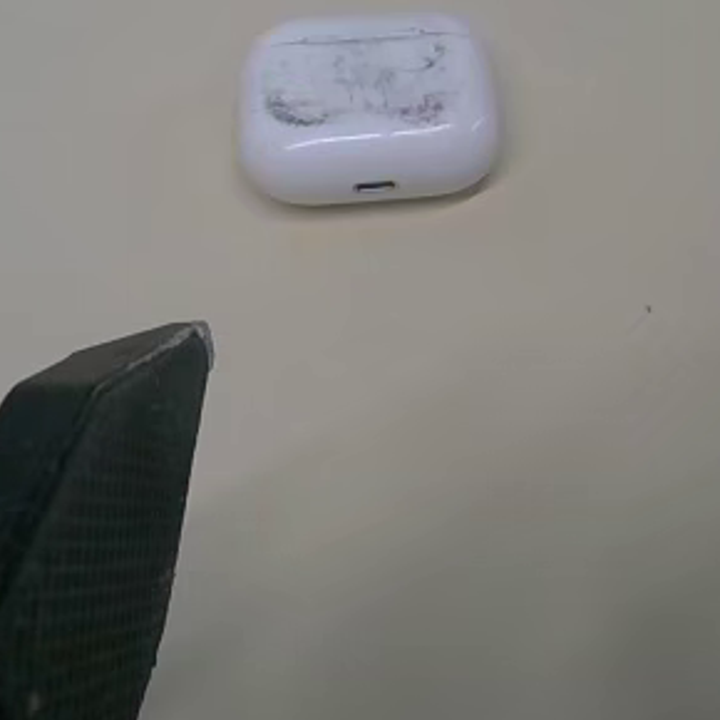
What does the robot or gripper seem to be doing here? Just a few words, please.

Possibly reaching for an earbud case

The white earbud case at column 373, row 108 less wide than 1 inch?

No.

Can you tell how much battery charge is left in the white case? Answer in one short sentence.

No, the photo doesn't show how much charge it has left.

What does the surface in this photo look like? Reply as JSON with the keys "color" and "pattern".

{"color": "beige-grey", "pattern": "plain"}

Estimate the distance between the camera and the white earbud case at column 373, row 108. Measure in inches. Leave out the unit.

7.4

